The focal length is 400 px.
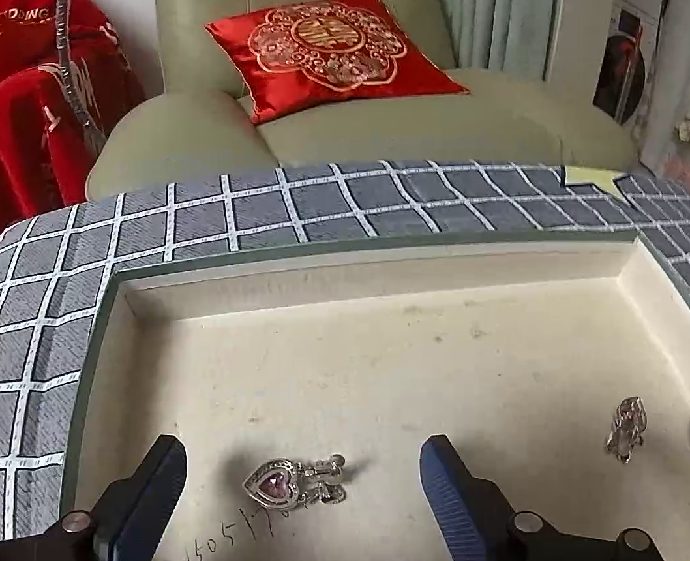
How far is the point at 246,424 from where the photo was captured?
14.0 cm

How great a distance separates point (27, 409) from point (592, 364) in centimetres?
27.3

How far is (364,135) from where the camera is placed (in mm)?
568

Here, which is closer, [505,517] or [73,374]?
[505,517]

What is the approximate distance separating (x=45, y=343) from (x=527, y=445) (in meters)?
0.23

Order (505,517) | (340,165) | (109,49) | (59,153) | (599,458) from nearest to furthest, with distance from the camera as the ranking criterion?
1. (505,517)
2. (599,458)
3. (340,165)
4. (59,153)
5. (109,49)

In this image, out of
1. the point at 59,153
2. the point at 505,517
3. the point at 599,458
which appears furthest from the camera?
the point at 59,153

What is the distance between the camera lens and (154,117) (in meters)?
0.54

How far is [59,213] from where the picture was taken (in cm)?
24.6

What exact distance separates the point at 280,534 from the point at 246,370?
0.07m

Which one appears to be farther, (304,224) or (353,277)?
(304,224)

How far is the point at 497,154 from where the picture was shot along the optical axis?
0.55 metres

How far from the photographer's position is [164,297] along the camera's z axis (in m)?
0.17

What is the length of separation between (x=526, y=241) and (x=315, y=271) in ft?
0.35

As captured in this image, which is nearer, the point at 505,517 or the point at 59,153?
the point at 505,517

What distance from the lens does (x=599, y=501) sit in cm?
11.9

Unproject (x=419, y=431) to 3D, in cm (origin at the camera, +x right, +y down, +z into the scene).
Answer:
(2.9, 5.6, 14.2)

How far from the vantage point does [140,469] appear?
0.08m

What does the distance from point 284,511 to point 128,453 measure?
0.207ft

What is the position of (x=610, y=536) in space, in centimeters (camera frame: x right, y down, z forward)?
(10.7, 9.2, 10.7)

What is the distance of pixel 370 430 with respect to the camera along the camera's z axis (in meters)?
0.14

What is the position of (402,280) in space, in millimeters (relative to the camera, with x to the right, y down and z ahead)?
(27, 0, 187)

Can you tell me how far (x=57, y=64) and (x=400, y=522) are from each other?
0.92 m
